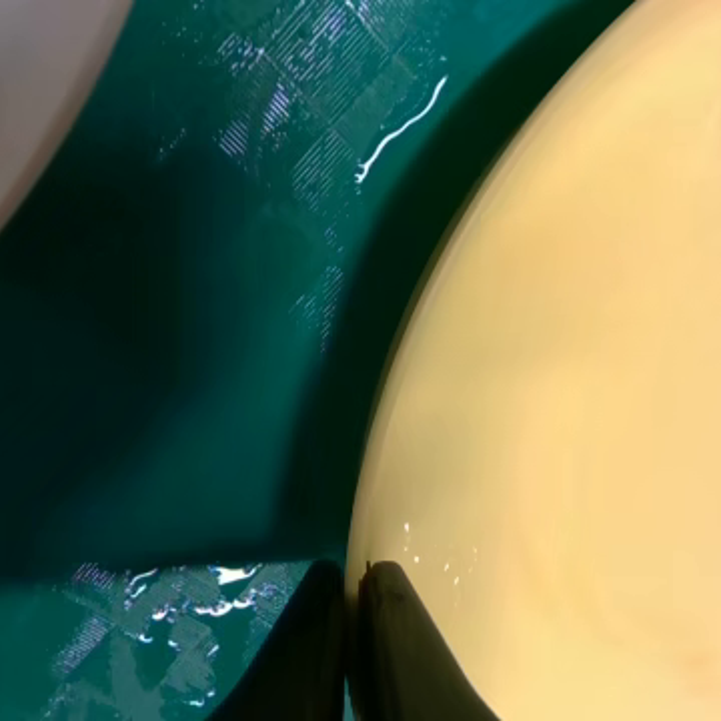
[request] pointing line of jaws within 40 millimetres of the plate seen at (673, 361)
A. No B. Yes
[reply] A
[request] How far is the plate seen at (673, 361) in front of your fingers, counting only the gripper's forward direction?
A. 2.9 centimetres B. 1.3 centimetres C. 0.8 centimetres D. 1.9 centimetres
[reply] A
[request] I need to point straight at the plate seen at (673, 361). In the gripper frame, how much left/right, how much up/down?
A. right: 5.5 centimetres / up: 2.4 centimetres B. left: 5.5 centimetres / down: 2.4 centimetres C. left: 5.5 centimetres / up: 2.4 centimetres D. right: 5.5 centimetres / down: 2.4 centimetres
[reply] A
